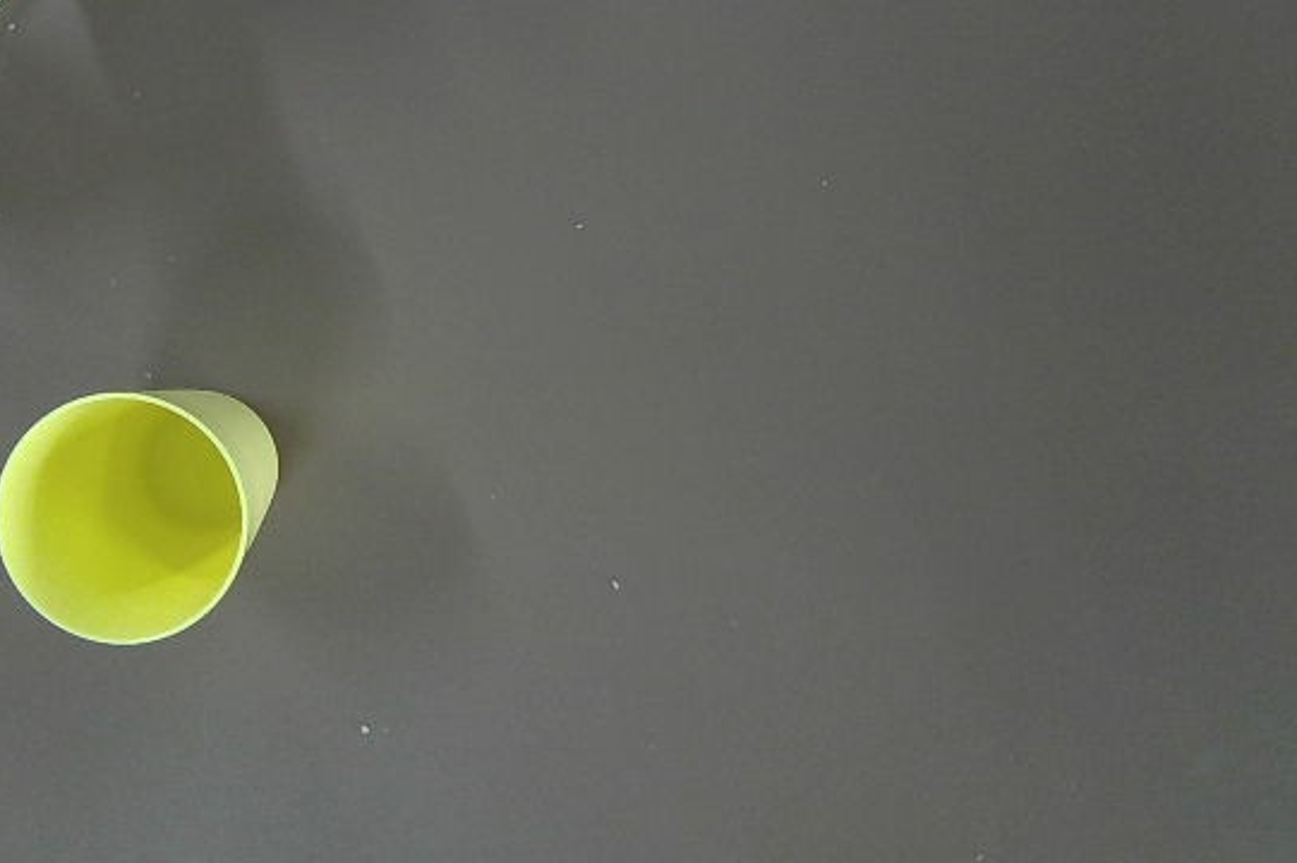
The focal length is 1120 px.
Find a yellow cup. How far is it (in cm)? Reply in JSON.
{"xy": [133, 497], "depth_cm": 39.5}
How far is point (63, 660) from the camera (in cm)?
41.3
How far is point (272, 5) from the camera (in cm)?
40.2
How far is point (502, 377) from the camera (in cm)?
40.7
